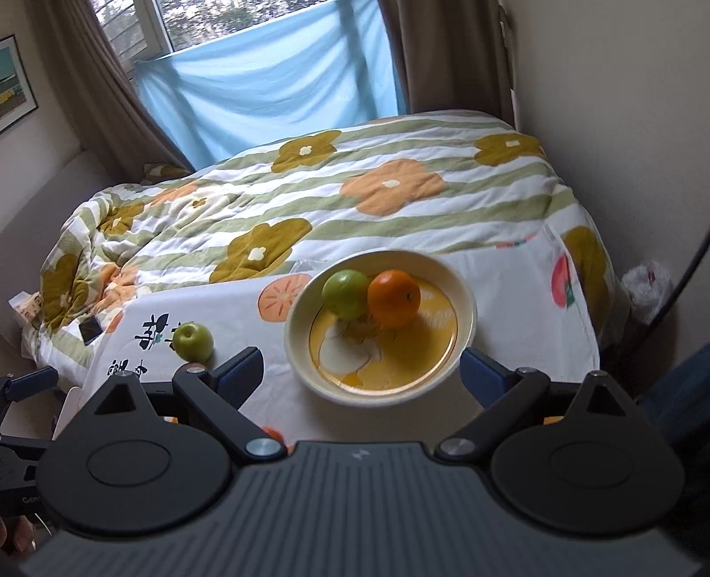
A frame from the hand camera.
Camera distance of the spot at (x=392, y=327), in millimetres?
About 342 millimetres
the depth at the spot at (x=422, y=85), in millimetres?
About 1262 millimetres
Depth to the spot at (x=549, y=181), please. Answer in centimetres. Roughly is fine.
About 72 centimetres
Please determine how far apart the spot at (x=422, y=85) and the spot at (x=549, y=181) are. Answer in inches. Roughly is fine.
About 33 inches
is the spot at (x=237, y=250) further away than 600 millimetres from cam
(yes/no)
Yes
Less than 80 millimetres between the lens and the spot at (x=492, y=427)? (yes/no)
Yes
